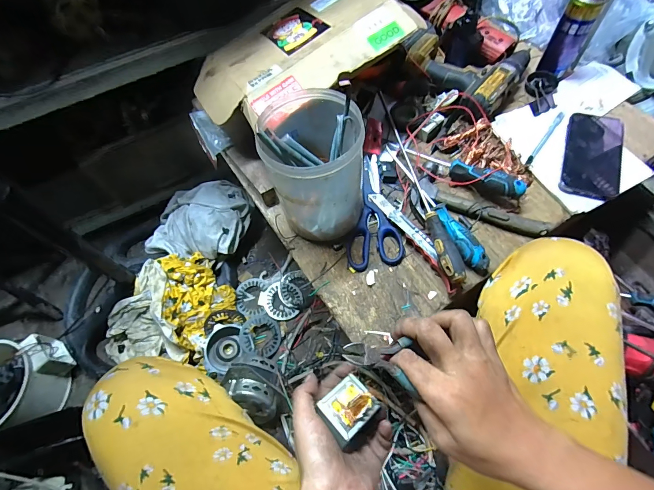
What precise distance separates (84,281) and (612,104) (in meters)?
1.221

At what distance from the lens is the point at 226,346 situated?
0.784m

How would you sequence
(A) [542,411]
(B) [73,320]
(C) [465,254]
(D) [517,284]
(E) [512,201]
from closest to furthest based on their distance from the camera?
(A) [542,411]
(D) [517,284]
(C) [465,254]
(E) [512,201]
(B) [73,320]

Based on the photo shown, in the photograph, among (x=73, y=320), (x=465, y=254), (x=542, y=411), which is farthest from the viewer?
(x=73, y=320)

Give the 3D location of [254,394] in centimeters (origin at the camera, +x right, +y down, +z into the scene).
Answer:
(-13.4, 27.7, 64.0)

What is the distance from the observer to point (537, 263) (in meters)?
0.406

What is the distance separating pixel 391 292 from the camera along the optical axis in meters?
0.501

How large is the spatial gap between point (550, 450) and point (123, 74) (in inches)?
34.43

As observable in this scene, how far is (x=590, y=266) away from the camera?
1.271 feet

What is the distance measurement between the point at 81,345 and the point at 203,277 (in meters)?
0.332

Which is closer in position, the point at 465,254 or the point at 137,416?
the point at 137,416

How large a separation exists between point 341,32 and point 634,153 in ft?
1.661

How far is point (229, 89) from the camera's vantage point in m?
0.546

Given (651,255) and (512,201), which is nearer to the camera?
(512,201)

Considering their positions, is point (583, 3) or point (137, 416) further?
point (583, 3)

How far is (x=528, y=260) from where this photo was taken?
41.6 cm

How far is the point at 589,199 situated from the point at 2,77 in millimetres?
1005

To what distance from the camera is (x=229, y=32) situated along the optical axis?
68.5 cm

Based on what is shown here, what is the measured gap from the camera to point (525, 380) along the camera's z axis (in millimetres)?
384

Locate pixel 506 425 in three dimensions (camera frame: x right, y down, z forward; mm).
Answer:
(131, 132, 253)

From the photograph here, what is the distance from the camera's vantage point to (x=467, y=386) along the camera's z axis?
259 mm

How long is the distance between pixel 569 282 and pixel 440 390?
0.758ft

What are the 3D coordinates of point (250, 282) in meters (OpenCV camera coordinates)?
(-0.192, 0.095, 0.866)
